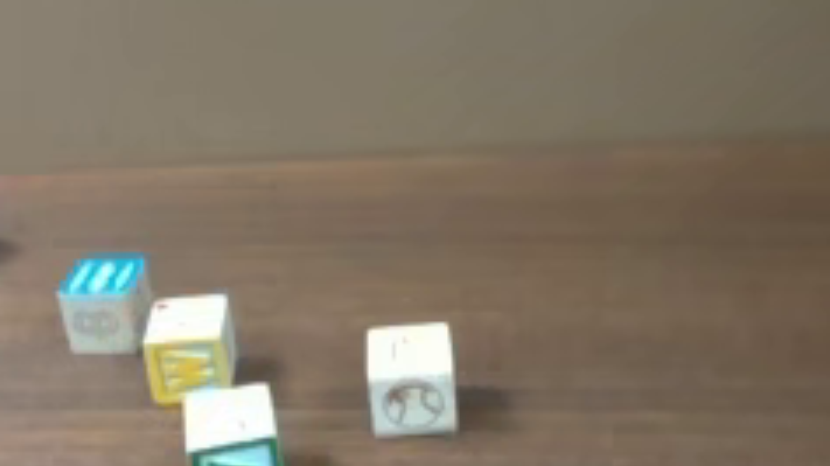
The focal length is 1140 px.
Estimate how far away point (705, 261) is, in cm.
49.6
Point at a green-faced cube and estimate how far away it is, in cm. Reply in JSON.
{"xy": [236, 464], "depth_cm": 37.1}
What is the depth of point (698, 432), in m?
0.393
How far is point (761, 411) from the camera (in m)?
0.400
